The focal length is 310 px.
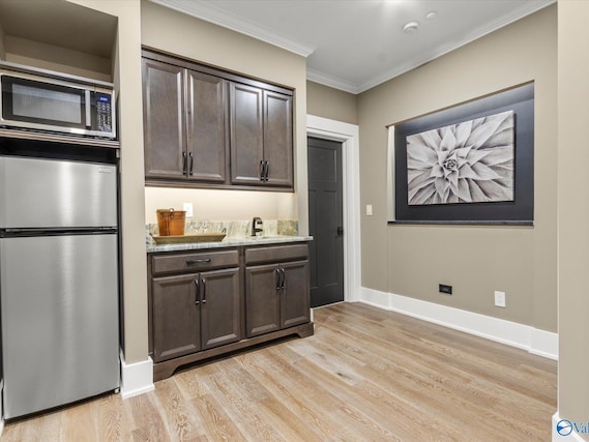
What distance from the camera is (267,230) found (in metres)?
3.31

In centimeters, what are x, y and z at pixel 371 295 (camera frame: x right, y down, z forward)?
(100, 97, 402)

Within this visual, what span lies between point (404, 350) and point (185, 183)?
230 centimetres

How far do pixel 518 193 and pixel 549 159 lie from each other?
343mm

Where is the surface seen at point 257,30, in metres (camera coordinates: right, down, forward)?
(-0.34, -1.72, 2.77)

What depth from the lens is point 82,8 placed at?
1.88 meters

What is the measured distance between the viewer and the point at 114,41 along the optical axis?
7.04 ft

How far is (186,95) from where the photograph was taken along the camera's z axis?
246 centimetres

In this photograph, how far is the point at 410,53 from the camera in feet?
10.7

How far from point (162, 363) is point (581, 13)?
2.95 metres

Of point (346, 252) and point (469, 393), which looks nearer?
point (469, 393)

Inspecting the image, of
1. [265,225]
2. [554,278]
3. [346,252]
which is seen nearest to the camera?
[554,278]

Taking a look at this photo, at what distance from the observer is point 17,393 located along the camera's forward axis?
5.58 feet

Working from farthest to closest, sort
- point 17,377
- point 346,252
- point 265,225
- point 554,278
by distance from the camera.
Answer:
point 346,252 > point 265,225 > point 554,278 > point 17,377

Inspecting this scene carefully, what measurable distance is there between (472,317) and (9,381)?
3.60 m

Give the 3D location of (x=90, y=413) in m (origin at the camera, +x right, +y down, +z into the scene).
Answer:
(-1.22, 1.15, 1.80)

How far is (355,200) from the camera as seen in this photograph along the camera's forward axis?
13.4 feet

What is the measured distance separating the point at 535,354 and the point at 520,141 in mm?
1791

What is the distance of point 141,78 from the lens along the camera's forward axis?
213cm

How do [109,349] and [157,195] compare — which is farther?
[157,195]

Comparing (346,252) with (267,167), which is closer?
(267,167)

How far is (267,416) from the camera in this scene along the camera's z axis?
1770 mm

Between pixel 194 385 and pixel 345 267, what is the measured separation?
2.53m
